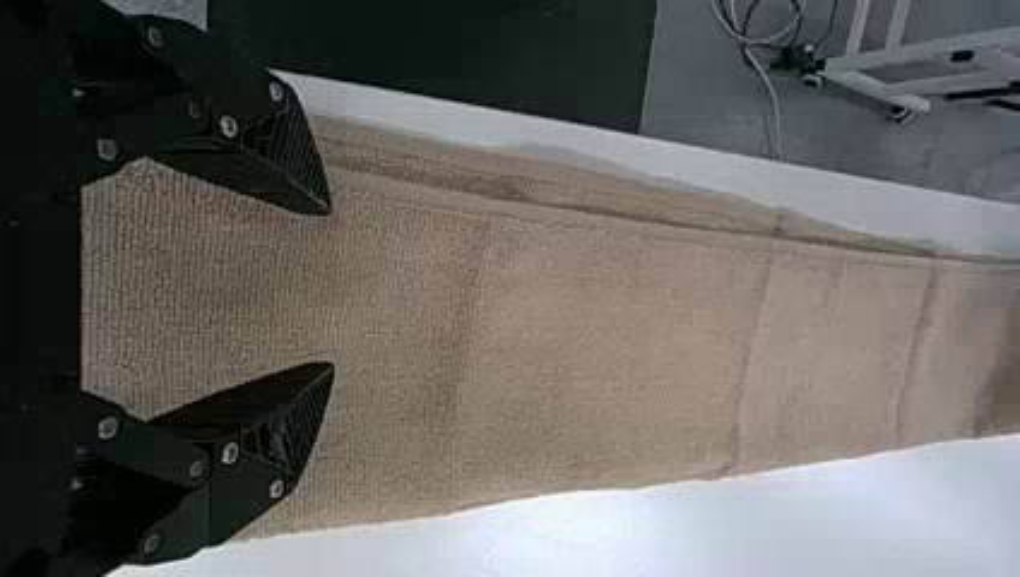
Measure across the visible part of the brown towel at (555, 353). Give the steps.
Actual size ≈ 18.1 cm
Endpoints: (531, 162), (572, 489)
Apparent size = sqrt((572 - 531)^2 + (489 - 162)^2) = 330 px
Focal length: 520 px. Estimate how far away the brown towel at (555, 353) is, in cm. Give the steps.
Distance from the camera = focal length * actual size / apparent size = 520 * 18.1 / 330 = 28.5 cm
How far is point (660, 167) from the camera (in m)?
0.283
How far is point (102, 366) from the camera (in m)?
0.188
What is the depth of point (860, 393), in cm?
41.2
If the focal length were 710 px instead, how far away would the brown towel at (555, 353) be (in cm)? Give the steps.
Distance from the camera = focal length * actual size / apparent size = 710 * 18.1 / 330 = 38.9 cm
